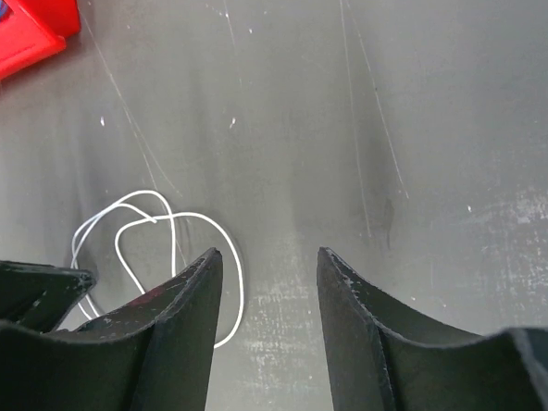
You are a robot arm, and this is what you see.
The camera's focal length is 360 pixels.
Question: Determine whether the point at <277, 323> or the point at <48, 148> is closer to the camera.
Answer: the point at <277, 323>

Question: Estimate the camera's range to the point at <346, 316>.
Answer: ~91 millimeters

Question: How far is the point at <226, 312> from me, looking through this camera?
Answer: ~232 millimeters

Question: Compute the depth of the point at <80, 254> in camera coordinates.
Answer: ~288 millimeters

